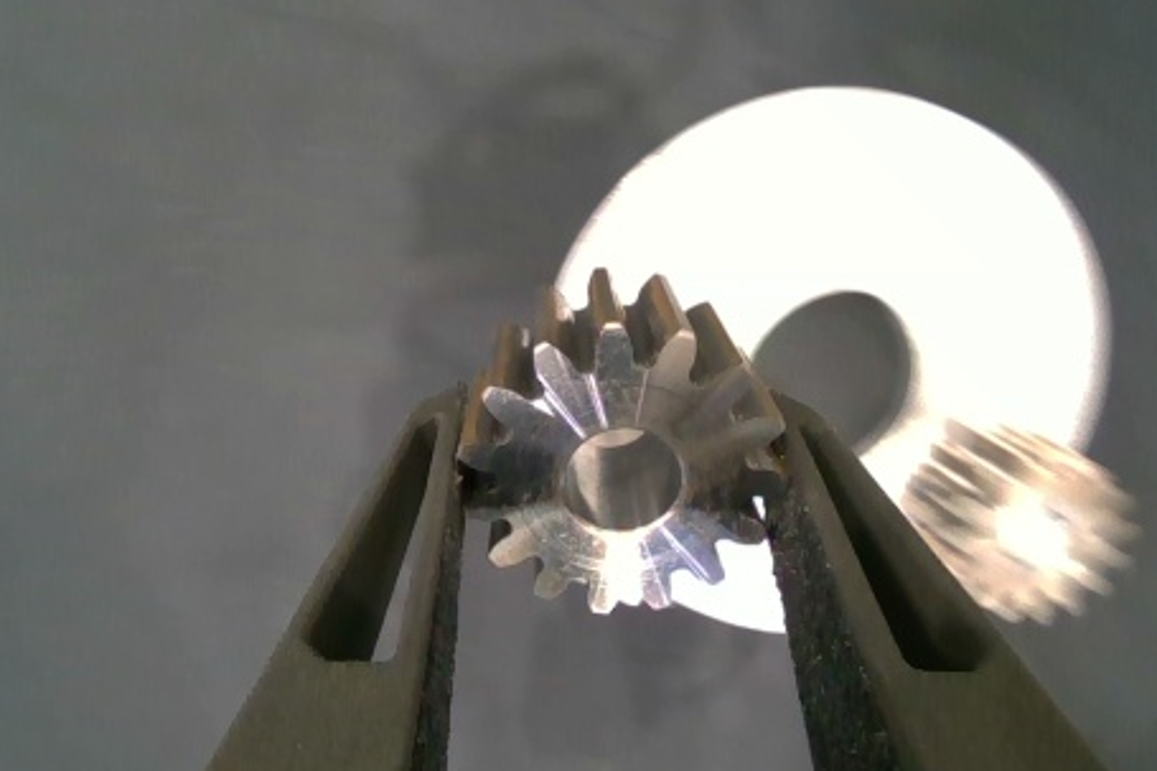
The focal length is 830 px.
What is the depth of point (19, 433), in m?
0.214
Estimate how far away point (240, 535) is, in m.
0.225
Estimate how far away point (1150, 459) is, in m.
0.230
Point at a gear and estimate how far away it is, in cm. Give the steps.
Position in the image: (619, 464)
Edge pixels: (496, 533), (744, 360)
Span in the image = sqrt((744 - 496)**2 + (533 - 360)**2) = 302 px
Actual span ~ 4.1 cm
Depth = focal length * actual span / span in the image = 830 * 4.1 / 302 = 11.3 cm
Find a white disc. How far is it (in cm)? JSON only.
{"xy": [832, 189], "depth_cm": 19.9}
